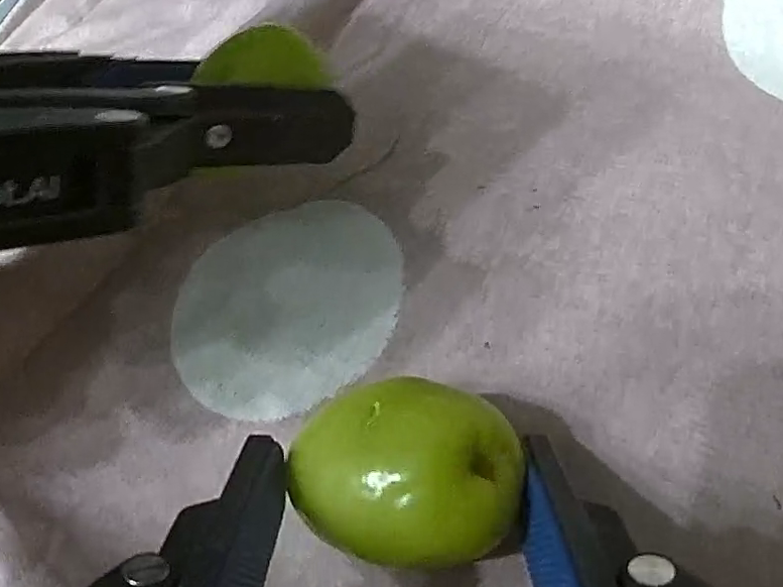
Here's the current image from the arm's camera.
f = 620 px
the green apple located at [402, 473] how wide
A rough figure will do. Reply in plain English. Looks like 4 centimeters.
